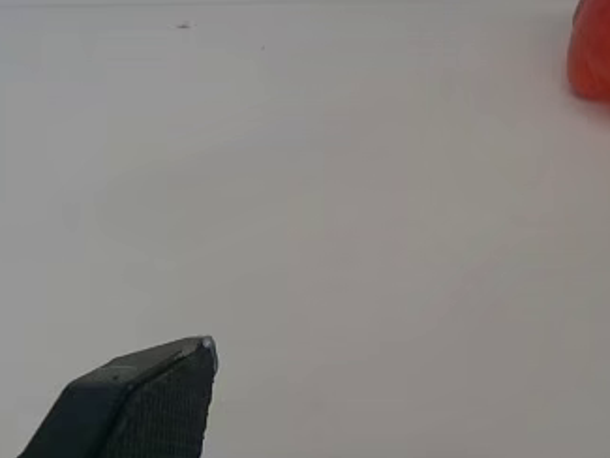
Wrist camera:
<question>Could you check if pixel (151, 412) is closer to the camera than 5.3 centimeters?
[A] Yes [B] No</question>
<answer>B</answer>
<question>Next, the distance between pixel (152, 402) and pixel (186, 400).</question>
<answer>1.2 centimeters</answer>
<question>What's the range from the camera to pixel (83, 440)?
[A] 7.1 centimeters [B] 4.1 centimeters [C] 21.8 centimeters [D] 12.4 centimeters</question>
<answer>A</answer>
